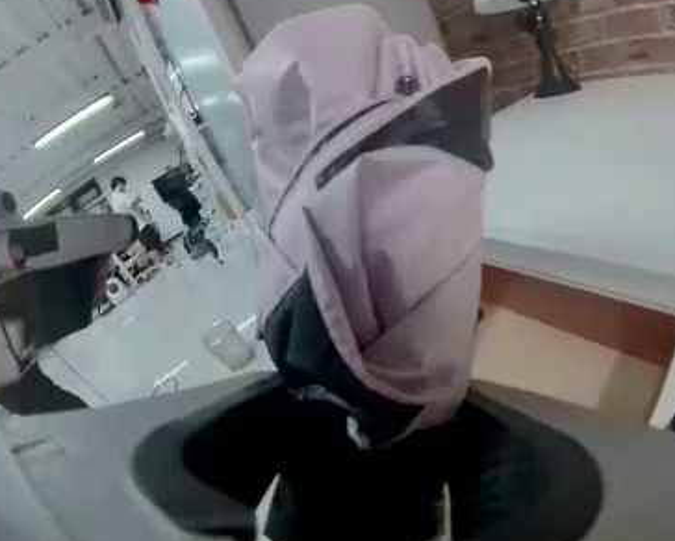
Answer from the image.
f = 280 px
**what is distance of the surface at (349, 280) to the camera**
7.3 centimetres

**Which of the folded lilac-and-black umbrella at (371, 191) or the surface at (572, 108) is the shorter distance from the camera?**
The folded lilac-and-black umbrella at (371, 191)

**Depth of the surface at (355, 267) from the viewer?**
7.1 centimetres

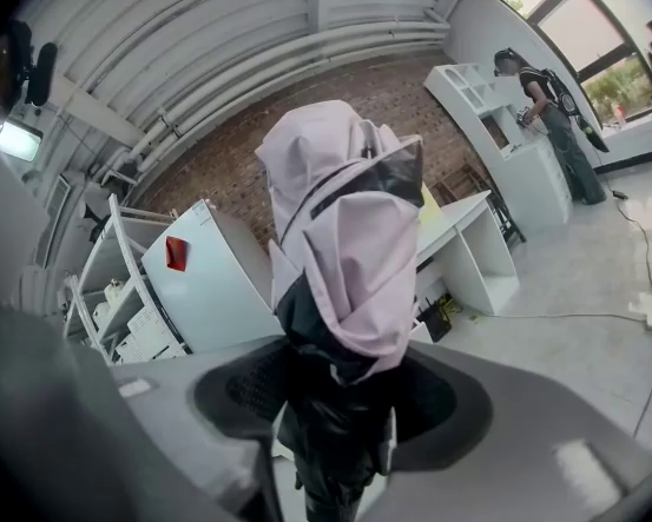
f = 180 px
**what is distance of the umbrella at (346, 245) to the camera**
5.8 centimetres

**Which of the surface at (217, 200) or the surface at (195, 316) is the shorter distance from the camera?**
The surface at (195, 316)

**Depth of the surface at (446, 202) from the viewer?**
132.0 centimetres

